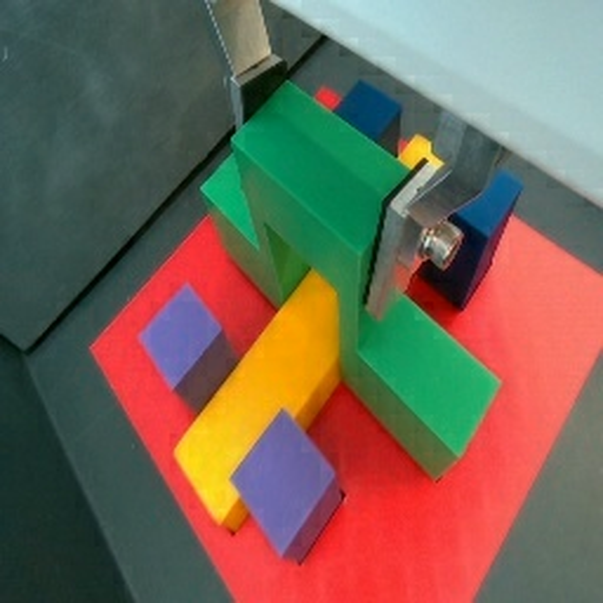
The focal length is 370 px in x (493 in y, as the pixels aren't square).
camera range to the point at (385, 137): 20.5cm
distance from the point at (429, 276) to the point at (385, 137): 6.5cm
the point at (429, 276) camera distance: 21.6cm
